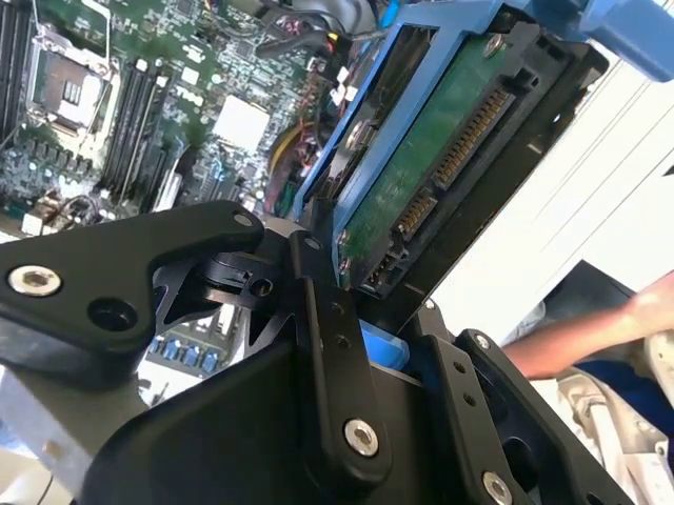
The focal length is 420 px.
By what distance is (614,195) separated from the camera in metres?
0.501

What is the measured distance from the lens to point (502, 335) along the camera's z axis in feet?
2.014

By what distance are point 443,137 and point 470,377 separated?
56 millimetres

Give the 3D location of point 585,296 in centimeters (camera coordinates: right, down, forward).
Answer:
(50.9, 8.3, 84.9)

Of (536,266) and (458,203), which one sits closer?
(458,203)

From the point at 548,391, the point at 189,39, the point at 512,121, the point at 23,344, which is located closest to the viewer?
the point at 23,344

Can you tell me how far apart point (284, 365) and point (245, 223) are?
0.133ft

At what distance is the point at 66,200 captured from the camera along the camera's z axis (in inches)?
18.05

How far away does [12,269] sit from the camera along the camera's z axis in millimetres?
62

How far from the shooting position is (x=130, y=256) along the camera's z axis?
0.076 meters

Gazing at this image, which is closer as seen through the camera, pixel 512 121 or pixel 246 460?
pixel 246 460

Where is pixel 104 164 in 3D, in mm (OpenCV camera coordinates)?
(-246, -97, 435)

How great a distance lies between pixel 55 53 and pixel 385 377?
0.452m

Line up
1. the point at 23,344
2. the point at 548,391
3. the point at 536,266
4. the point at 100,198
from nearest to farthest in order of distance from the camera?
the point at 23,344 < the point at 100,198 < the point at 536,266 < the point at 548,391

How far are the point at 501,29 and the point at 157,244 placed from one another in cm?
8.8

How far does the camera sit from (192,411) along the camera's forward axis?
62 mm

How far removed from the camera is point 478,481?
6.8 cm

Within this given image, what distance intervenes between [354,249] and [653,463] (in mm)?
904

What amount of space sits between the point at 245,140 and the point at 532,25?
37.3cm

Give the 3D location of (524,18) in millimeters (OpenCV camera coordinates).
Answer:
(40, -51, 89)

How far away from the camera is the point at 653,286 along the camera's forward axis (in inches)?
27.60

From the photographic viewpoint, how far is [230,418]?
64 mm

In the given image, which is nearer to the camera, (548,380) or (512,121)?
(512,121)
